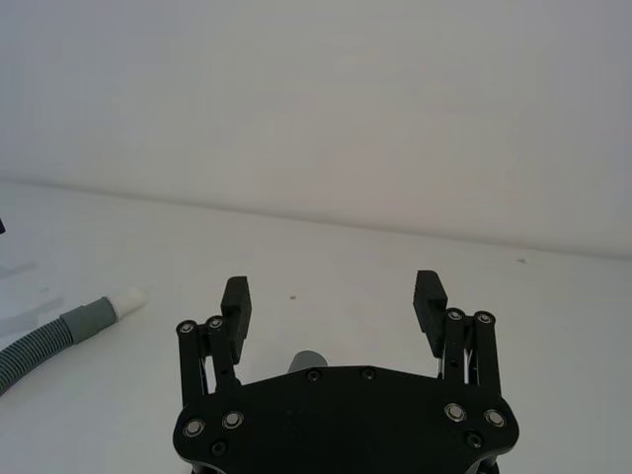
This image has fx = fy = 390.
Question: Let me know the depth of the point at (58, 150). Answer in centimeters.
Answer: Approx. 58.6 cm.

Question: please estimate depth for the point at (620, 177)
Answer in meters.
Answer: Approx. 0.423 m.

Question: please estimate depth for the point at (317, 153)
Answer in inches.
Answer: Approx. 19.1 in.

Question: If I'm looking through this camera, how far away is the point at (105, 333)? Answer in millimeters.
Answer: Approx. 335 mm.

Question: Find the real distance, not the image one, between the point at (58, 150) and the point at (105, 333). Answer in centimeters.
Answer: Approx. 39.0 cm.

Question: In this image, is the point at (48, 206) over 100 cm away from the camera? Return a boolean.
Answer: False

